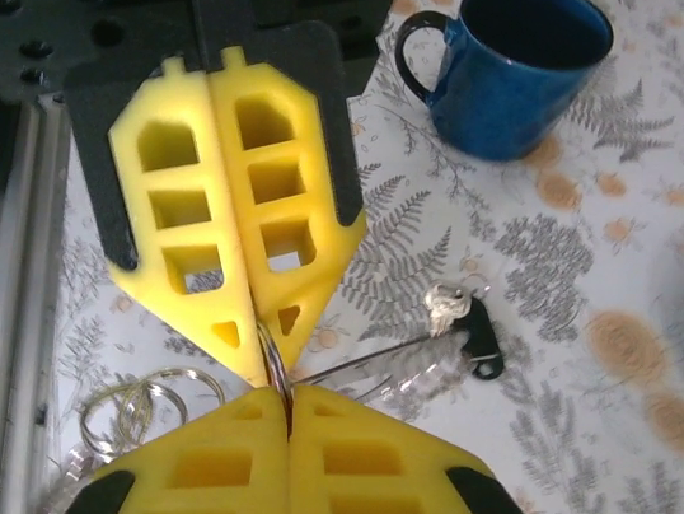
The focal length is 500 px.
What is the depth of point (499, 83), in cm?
28.3
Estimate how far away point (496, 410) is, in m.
0.253
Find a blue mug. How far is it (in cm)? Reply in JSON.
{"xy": [526, 41], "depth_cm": 33.3}
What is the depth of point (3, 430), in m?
0.246
